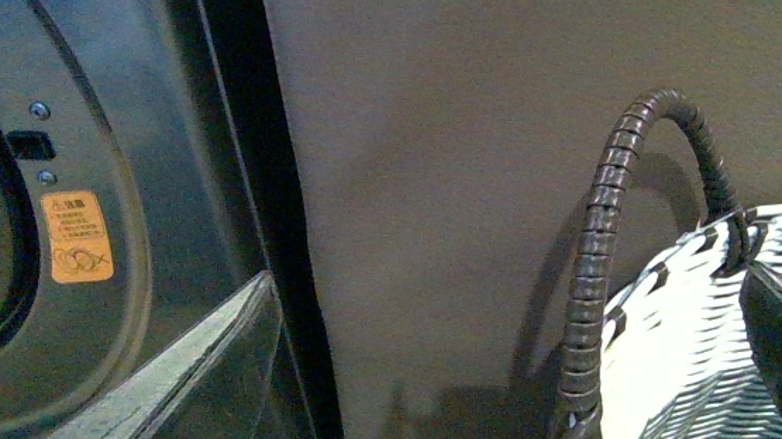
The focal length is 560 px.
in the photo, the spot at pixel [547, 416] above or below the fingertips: below
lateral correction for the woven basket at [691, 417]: right
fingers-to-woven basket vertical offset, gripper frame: down 24.8cm
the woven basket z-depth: 35.0cm
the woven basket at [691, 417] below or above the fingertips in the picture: below
